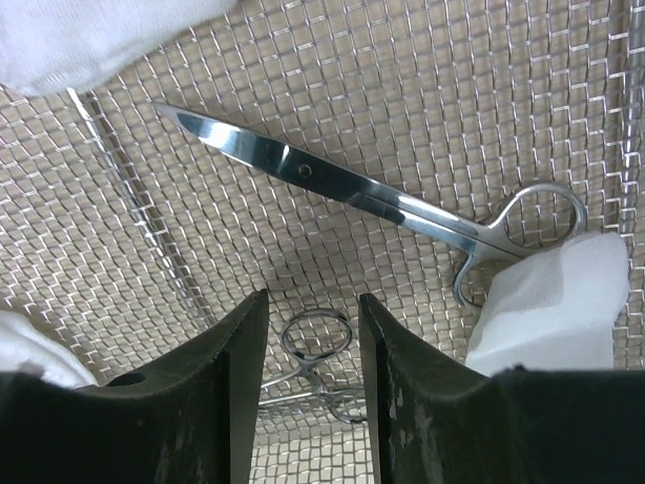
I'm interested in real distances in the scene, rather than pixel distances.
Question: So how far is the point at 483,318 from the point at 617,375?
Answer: It comes to 0.116 meters.

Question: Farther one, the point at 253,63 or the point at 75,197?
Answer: The point at 75,197 is deeper.

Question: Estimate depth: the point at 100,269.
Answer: Roughly 0.153 meters from the viewpoint.

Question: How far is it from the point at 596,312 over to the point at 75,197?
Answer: 0.179 meters

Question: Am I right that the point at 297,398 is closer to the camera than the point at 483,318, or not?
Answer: No

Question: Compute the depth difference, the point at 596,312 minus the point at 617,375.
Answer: That's about 0.102 meters.

